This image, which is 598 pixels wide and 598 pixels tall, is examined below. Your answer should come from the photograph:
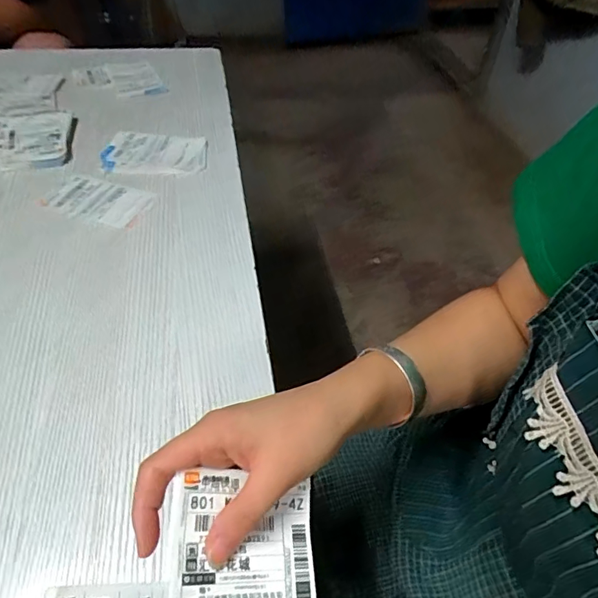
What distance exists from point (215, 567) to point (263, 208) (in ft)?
5.073

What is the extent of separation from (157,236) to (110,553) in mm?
333

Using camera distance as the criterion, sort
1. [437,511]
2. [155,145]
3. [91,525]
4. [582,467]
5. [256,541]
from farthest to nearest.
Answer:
1. [155,145]
2. [437,511]
3. [91,525]
4. [256,541]
5. [582,467]

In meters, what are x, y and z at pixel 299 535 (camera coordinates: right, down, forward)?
(0.000, 0.133, 0.268)

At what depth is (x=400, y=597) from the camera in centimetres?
38.2

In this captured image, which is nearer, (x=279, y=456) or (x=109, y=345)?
(x=279, y=456)

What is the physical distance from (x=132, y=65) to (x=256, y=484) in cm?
82.4

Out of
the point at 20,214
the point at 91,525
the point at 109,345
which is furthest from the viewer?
the point at 20,214

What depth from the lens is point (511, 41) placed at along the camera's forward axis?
204.1 cm

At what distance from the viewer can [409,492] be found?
1.376ft

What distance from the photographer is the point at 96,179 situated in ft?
1.995

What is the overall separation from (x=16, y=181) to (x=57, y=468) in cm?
40.4

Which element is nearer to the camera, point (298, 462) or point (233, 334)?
point (298, 462)

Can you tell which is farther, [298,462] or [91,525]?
[91,525]

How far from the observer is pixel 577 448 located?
0.767ft

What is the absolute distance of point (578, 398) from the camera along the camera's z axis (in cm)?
23.9

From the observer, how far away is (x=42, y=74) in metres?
0.787

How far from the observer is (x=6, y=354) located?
0.431 m

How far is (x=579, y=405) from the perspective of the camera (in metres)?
0.238

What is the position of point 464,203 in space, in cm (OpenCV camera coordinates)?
(64.5, -37.4, 185.0)

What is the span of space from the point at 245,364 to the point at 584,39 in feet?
6.513

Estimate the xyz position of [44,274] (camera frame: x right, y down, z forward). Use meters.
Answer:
(-0.266, -0.025, 0.496)

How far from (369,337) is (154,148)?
85.1cm
